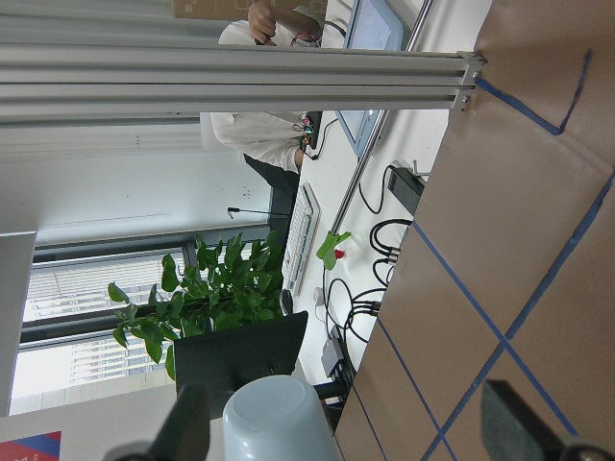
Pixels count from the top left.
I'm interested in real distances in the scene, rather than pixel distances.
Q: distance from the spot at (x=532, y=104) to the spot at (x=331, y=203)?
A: 76.8 centimetres
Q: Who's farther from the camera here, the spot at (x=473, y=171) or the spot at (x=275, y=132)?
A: the spot at (x=275, y=132)
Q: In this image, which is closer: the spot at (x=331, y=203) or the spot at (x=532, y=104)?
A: the spot at (x=532, y=104)
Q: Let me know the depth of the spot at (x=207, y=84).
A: 44.0 centimetres
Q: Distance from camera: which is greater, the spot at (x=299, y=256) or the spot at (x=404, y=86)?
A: the spot at (x=299, y=256)
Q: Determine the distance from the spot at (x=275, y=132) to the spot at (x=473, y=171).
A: 117.9 centimetres
